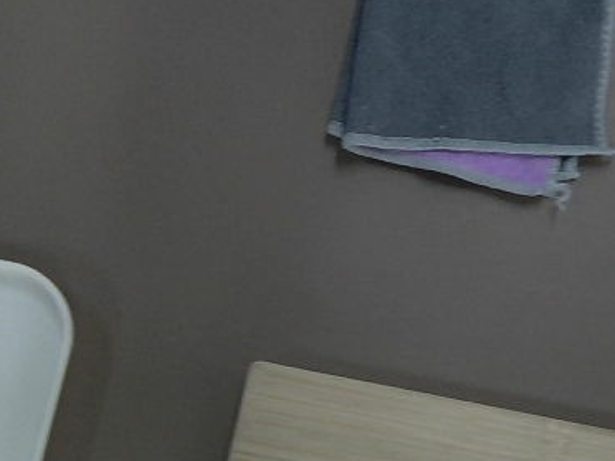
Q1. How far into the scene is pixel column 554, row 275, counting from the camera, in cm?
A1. about 36.1 cm

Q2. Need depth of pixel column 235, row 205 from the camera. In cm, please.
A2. about 38.0 cm

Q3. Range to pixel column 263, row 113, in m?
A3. about 0.386 m

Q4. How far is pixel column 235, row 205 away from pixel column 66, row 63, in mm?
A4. about 111 mm

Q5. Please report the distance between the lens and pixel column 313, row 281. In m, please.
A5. about 0.370 m

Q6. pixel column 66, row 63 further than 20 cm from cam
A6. yes

